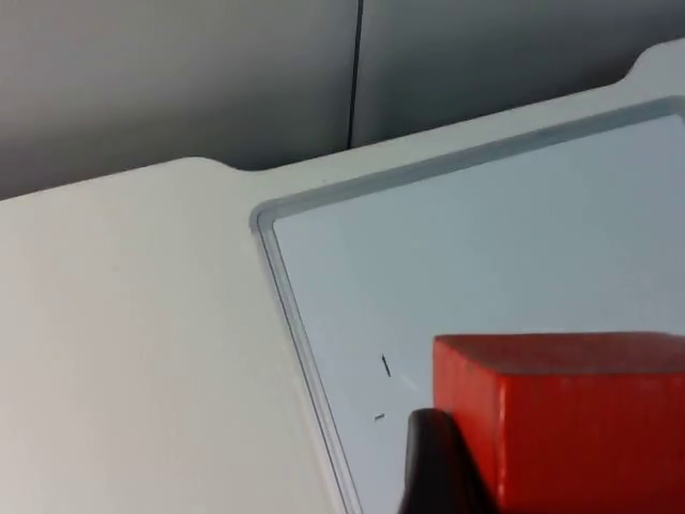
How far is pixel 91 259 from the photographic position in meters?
0.516

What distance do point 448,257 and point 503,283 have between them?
46mm

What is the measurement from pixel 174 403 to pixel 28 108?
25.1 cm

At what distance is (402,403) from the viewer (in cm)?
47.9

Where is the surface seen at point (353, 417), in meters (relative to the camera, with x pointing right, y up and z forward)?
(0.005, -0.107, 0.475)

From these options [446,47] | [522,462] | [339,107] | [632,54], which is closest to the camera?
[522,462]

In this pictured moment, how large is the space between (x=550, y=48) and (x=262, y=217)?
31.8 centimetres

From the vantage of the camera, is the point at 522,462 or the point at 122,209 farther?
the point at 122,209

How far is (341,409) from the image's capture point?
476 mm

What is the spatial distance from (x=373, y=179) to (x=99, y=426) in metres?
0.280

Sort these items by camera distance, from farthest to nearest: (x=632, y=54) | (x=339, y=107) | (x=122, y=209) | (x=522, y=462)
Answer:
(x=632, y=54)
(x=339, y=107)
(x=122, y=209)
(x=522, y=462)

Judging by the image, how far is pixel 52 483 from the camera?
0.460 meters

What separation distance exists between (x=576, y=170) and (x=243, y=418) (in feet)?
1.093

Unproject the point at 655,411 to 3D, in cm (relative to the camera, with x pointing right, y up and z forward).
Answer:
(4.3, -2.0, 9.3)

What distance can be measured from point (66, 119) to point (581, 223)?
1.384 ft

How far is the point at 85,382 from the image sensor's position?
1.587 ft

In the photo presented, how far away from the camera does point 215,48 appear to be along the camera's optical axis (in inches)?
19.50

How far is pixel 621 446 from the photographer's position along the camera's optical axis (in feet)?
0.308

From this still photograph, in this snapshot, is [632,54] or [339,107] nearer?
[339,107]

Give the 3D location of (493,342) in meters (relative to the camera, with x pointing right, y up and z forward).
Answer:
(0.030, -0.015, 0.133)

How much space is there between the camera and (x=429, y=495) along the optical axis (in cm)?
8.3

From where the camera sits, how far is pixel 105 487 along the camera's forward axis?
460 millimetres
